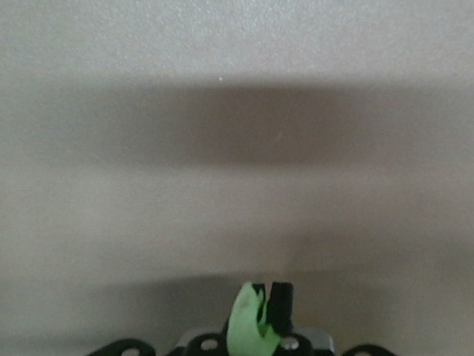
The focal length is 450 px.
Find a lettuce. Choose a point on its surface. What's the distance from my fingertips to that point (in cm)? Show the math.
Where the fingertips would meet: at (267, 312), depth: about 16.4 cm
Lettuce: at (246, 337), depth: about 12.2 cm
Forward = object depth - fingertip depth = 12.2 - 16.4 = -4.2 cm
Right of the fingertips: about -0.3 cm
Down from the fingertips: about -0.8 cm
Straight-line distance = sqrt(forward^2 + right^2 + down^2) = sqrt((-4.2)^2 + (-0.3)^2 + (-0.8)^2) = 4.3 cm
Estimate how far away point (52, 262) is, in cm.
16.3
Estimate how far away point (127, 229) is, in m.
0.16
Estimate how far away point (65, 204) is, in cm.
15.9
